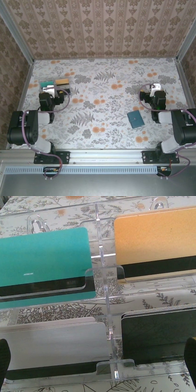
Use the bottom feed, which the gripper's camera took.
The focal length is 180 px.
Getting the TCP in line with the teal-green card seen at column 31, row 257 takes 1.8 inches to the left and 1.2 inches up.
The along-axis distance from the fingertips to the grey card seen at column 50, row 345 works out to 1.1 inches.
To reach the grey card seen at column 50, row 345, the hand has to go left.
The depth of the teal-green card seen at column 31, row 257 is 5.0 inches.
